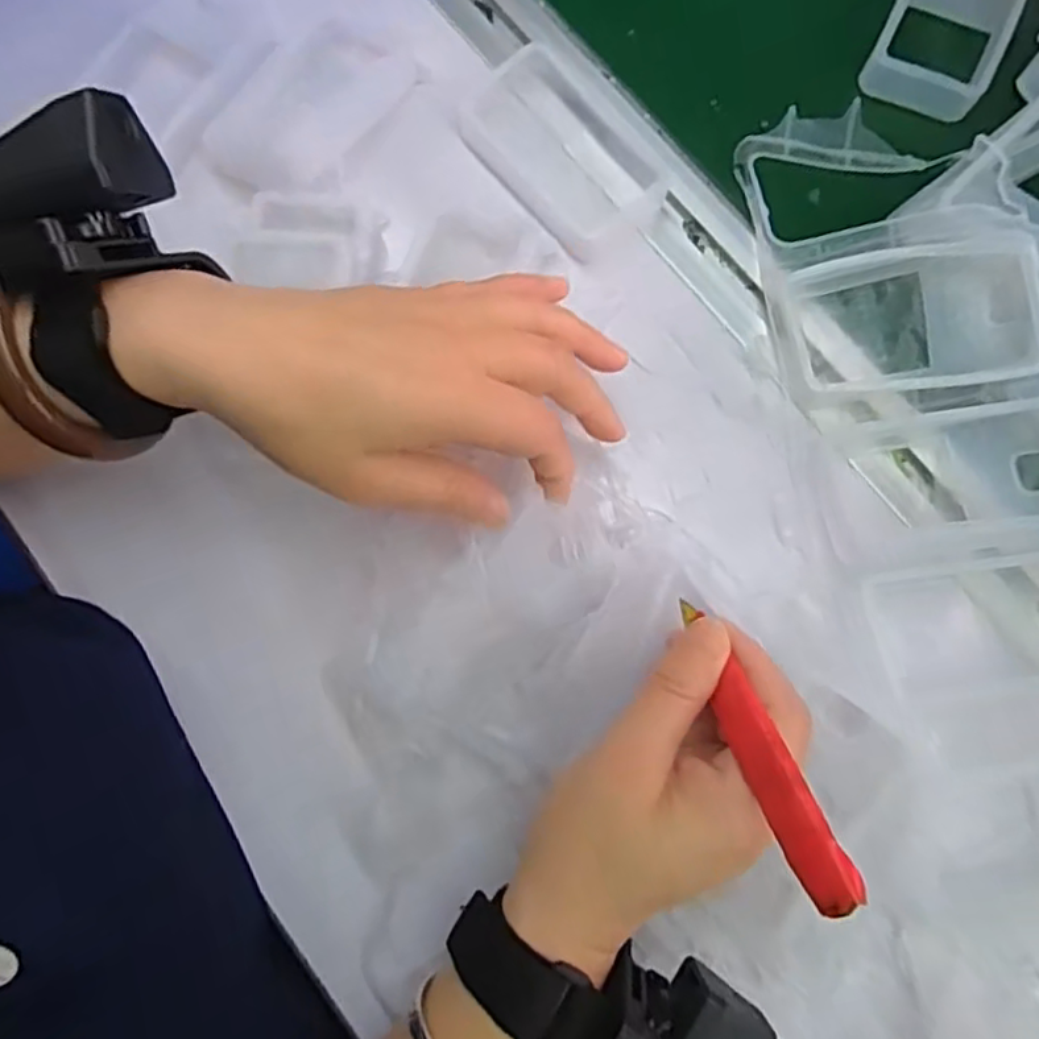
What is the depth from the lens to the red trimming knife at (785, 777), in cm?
24.6
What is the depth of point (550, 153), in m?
0.35
